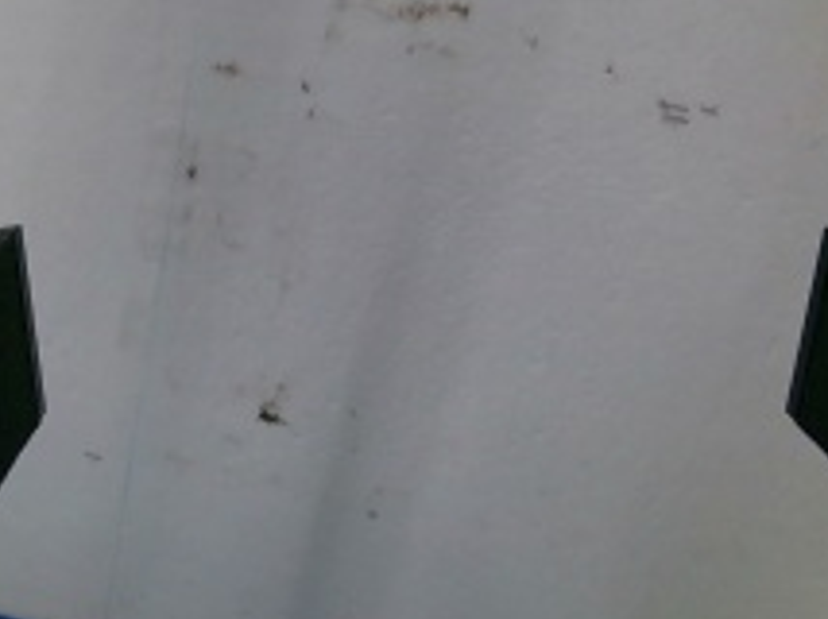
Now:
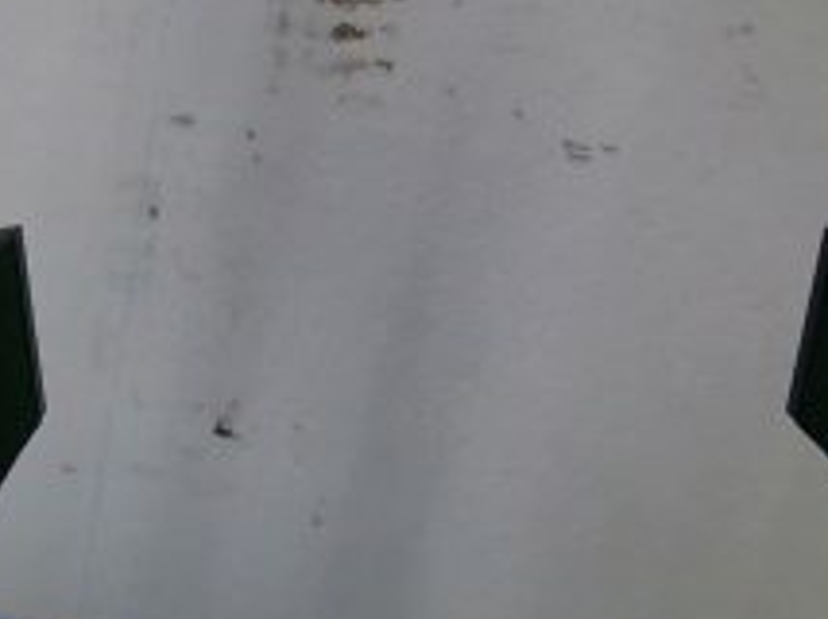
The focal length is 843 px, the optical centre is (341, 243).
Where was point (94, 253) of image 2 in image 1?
[124, 218]
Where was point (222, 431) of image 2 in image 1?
[267, 416]
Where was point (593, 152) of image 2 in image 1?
[692, 114]
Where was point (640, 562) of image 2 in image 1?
[723, 559]
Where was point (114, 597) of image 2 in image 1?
[145, 594]
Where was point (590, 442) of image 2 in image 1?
[674, 432]
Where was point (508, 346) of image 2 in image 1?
[589, 327]
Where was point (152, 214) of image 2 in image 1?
[191, 176]
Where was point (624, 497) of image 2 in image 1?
[709, 490]
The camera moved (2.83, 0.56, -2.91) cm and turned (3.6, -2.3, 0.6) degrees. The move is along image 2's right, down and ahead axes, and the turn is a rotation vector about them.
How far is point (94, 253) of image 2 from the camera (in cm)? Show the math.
Match in image 1: (124, 218)
Lens distortion: small
With the camera's turn undone = (124, 218) rotated by (-3.6, 2.3, -0.6) degrees = (160, 273)
Shift in x = 160 − 94 = 66 px
Pixels from centre = 160 − 341 = -181 px
Depth = (focal length × move right − pixels from centre × move ahead) / shift = (843 × 2.83 − (-181) × (-2.91)) / 66 = (2385.69 − 526.71) / 66 = 1858.98 / 66 = 28.2 cm
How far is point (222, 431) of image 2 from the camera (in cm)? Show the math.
Match in image 1: (267, 416)
Lens distortion: small
With the camera's turn undone = (267, 416) rotated by (-3.6, 2.3, -0.6) degrees = (302, 472)
Shift in x = 302 − 222 = 80 px
Pixels from centre = 302 − 341 = -39 px
Depth = (focal length × move right − pixels from centre × move ahead) / shift = (843 × 2.83 − (-39) × (-2.91)) / 80 = (2385.69 − 113.49) / 80 = 2272.2 / 80 = 28.4 cm
